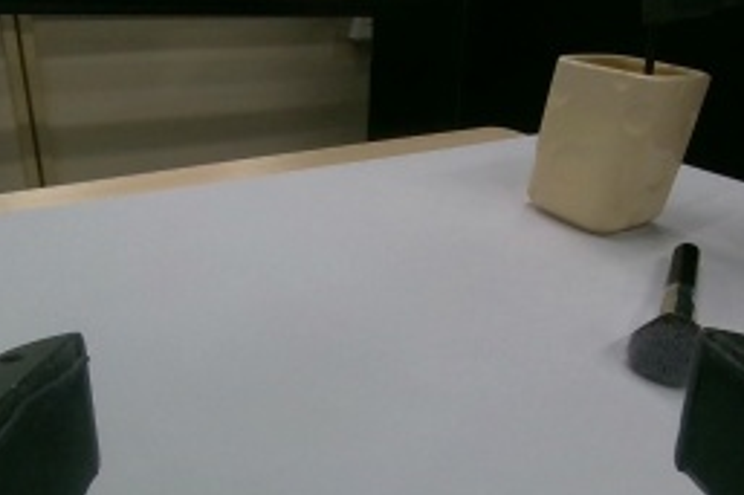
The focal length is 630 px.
> How wide is the cup at (x=620, y=117), so I know how far to open the claw, in mm? Roughly is fine. Write numbers in words.
ninety-six millimetres
> What depth would a depth sensor at the camera report for the makeup brush at (x=667, y=337), in mm? Roughly is fine. Write numbers in words.
two hundred eighty-nine millimetres
> How far away from the viewer does the cup at (x=620, y=117) sit, in mm? Roughly is fine. Write numbers in words.
four hundred four millimetres
